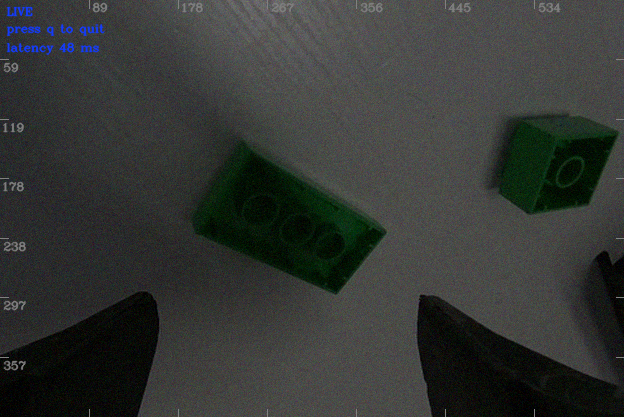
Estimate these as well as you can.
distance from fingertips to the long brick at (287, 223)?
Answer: 3.3cm
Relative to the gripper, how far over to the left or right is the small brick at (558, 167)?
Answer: right: 10.1cm
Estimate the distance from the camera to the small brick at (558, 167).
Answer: 18.2cm
